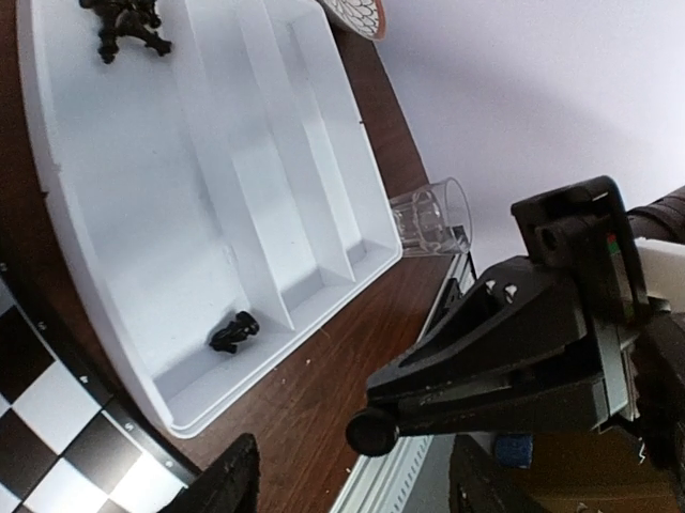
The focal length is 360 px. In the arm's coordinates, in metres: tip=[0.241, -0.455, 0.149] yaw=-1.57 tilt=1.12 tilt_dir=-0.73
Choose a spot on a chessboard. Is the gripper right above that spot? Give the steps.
Chessboard: pixel (77, 454)
Going straight down, the gripper lands at: (179, 413)
Offset right in the image ≈ -0.048 m
Offset up in the image ≈ -0.025 m
Image right, in the arm's axes = (cos(yaw), sin(yaw)) = (cos(-1.57), sin(-1.57)) = (0.001, -1.000)
Image up, in the arm's axes = (-sin(yaw), cos(yaw)) = (1.000, 0.001)
Move = offset right * image right + offset up * image up = -0.048 * (0.001, -1.000) + (-0.025) * (1.000, 0.001) = (-0.025, 0.048) m
Goal = tip + move = (0.241, -0.455) + (-0.025, 0.048) = (0.216, -0.407) m
Distance to move = sqrt((-0.025)^2 + 0.048^2) = 0.054 m
Lined up (within 0.02 m)? 0.054 >= 0.02, so no
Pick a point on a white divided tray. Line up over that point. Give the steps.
White divided tray: pixel (210, 179)
Going straight down, the gripper lands at: (179, 413)
Offset right in the image ≈ 0.011 m
Offset up in the image ≈ 0.141 m
Image right, in the arm's axes = (cos(yaw), sin(yaw)) = (cos(-1.57), sin(-1.57)) = (0.001, -1.000)
Image up, in the arm's axes = (-sin(yaw), cos(yaw)) = (1.000, 0.001)
Move = offset right * image right + offset up * image up = 0.011 * (0.001, -1.000) + 0.141 * (1.000, 0.001) = (0.141, -0.011) m
Goal = tip + move = (0.241, -0.455) + (0.141, -0.011) = (0.382, -0.466) m
Distance to move = sqrt(0.141^2 + (-0.011)^2) = 0.141 m
Already lined up (within 0.02 m)? 0.141 >= 0.02, so no
